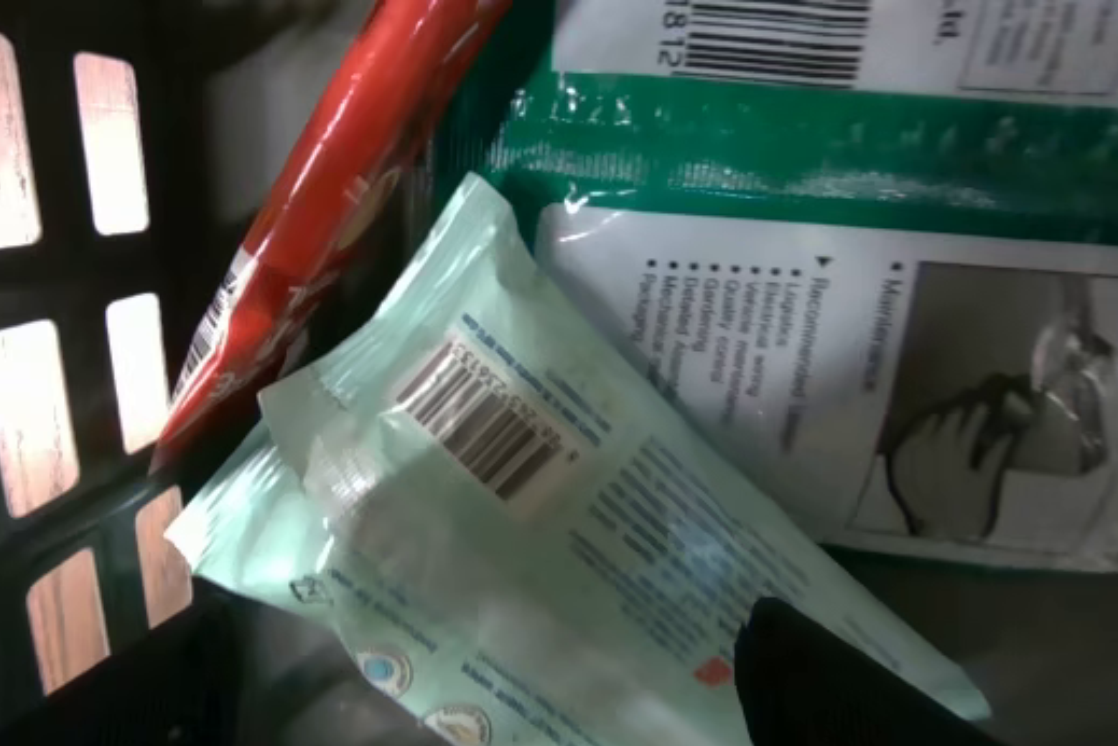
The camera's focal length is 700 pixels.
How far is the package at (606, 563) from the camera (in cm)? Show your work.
True size ≈ 7.3 cm
Endpoints: (435, 730), (716, 456)
Size in the image = √((716 − 435)² + (730 − 456)²) = 392 px
Distance = focal length × true size / size in the image = 700 × 7.3 / 392 = 13.0 cm
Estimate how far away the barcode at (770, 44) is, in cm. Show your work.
True size ≈ 3.0 cm
Endpoints: (662, 44), (862, 44)
Size in the image = 862 − 662 = 200 px
Distance = focal length × true size / size in the image = 700 × 3.0 / 200 = 10.5 cm
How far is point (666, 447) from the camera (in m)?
0.123
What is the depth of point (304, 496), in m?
0.122
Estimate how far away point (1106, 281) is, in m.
0.112
